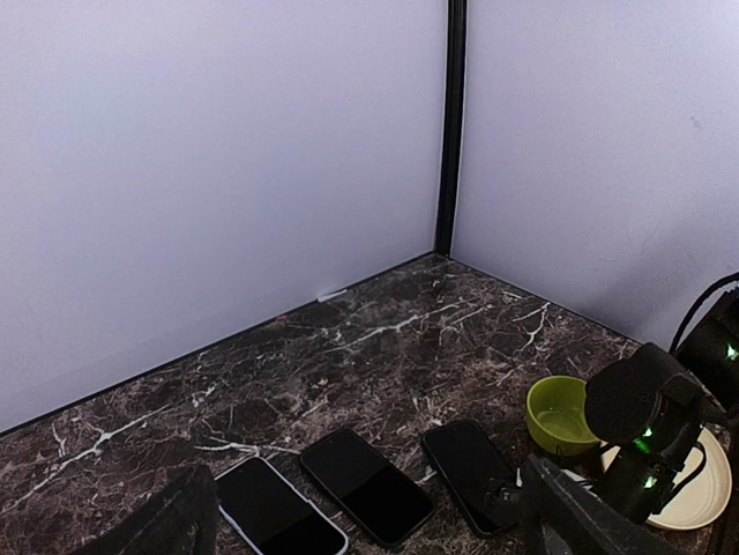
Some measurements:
Looking at this photo, what's the depth of the spot at pixel (247, 37)? No need to be exact. Answer: The depth is 478 millimetres.
Depth estimate for the spot at pixel (624, 61), please. No need to be exact. Answer: Approximately 510 millimetres.
Compute the depth of the spot at pixel (62, 89) in camera coordinates. No need to be exact. Answer: About 343 millimetres from the camera.
How far away from the viewer does the spot at pixel (94, 433) sit? No need to be exact. Answer: Roughly 413 millimetres.
Nearer to camera: the spot at pixel (441, 219), or the spot at pixel (403, 417)? Answer: The spot at pixel (403, 417) is the nearer one.
distance from the spot at pixel (441, 219) to the spot at pixel (247, 37)? No need to be exact. Answer: They're about 606 millimetres apart.
How far from the spot at pixel (624, 61) is the spot at pixel (94, 433)? No need to be exact. Answer: They're about 998 millimetres apart.
